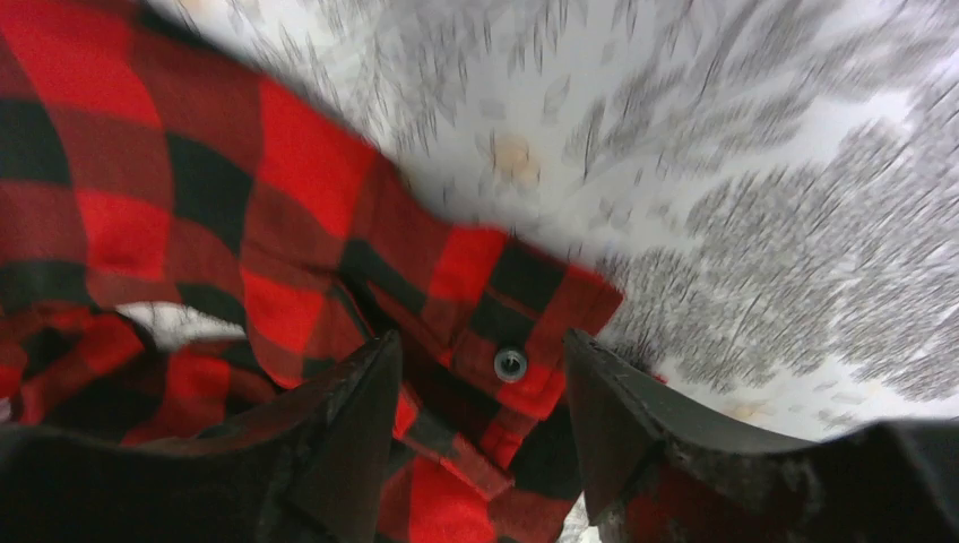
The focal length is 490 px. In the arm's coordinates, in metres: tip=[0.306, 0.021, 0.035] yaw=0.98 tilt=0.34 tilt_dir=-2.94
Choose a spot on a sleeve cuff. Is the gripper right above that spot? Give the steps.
Sleeve cuff: at (509, 307)
Going straight down, the gripper lands at: (497, 295)
Offset right in the image ≈ 0.005 m
Offset up in the image ≈ -0.004 m
Image right, in the arm's axes = (cos(yaw), sin(yaw)) = (cos(0.98), sin(0.98)) = (0.557, 0.830)
Image up, in the arm's axes = (-sin(yaw), cos(yaw)) = (-0.830, 0.557)
Move = offset right × image right + offset up × image up = 0.005 × (0.557, 0.830) + (-0.004) × (-0.830, 0.557) = (0.006, 0.002) m
New position = tip + move = (0.306, 0.021) + (0.006, 0.002) = (0.312, 0.023) m
Length of the move = √(0.006² + 0.002²) = 0.006 m
Lined up (within 0.02 m)? 0.006 < 0.02, so yes
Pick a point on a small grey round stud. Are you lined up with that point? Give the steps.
Small grey round stud: at (509, 362)
Going straight down, the gripper lands at: (497, 295)
Offset right in the image ≈ 0.007 m
Offset up in the image ≈ -0.024 m
Image right, in the arm's axes = (cos(yaw), sin(yaw)) = (cos(0.98), sin(0.98)) = (0.557, 0.830)
Image up, in the arm's axes = (-sin(yaw), cos(yaw)) = (-0.830, 0.557)
Move = offset right × image right + offset up × image up = 0.007 × (0.557, 0.830) + (-0.024) × (-0.830, 0.557) = (0.024, -0.008) m
New position = tip + move = (0.306, 0.021) + (0.024, -0.008) = (0.330, 0.013) m
Length of the move = √(0.024² + (-0.008)²) = 0.025 m
Lined up (within 0.02 m)? 0.025 ≥ 0.02, so no
